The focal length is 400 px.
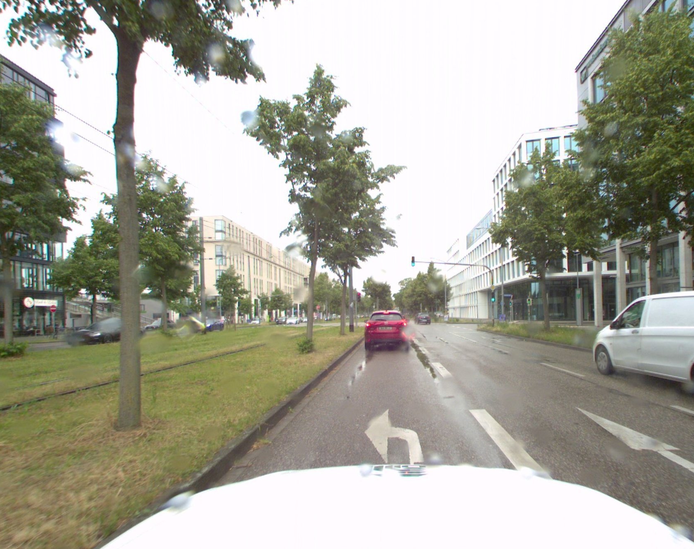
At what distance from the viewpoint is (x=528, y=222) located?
70.8ft

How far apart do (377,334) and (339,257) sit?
10141mm

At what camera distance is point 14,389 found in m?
8.54

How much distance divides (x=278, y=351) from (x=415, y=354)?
16.7 ft

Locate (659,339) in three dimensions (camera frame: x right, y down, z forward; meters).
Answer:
(5.86, 1.18, 6.84)

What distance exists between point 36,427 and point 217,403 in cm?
216

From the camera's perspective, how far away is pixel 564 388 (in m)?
7.23

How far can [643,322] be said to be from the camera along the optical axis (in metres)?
7.53

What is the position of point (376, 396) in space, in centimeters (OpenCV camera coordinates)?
(55, 218, 700)

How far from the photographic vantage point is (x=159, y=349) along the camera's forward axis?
18309 mm

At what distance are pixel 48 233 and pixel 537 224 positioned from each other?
22.7 meters

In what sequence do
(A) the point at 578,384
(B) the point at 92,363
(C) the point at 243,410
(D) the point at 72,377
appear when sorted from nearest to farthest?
(C) the point at 243,410 < (A) the point at 578,384 < (D) the point at 72,377 < (B) the point at 92,363

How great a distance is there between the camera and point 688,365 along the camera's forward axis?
609cm

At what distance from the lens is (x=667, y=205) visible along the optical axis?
14.3 metres

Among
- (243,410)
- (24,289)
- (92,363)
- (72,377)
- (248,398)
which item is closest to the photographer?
(243,410)

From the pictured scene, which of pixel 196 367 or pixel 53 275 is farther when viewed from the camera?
pixel 53 275

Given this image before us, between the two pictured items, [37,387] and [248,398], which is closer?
[248,398]

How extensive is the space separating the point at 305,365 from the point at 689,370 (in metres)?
7.95

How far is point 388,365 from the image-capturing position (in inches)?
449

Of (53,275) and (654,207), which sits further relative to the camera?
(53,275)

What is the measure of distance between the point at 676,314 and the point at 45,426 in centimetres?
997

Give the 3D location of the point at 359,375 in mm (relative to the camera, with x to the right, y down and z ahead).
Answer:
(352, 2452, 9696)

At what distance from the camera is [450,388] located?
770cm
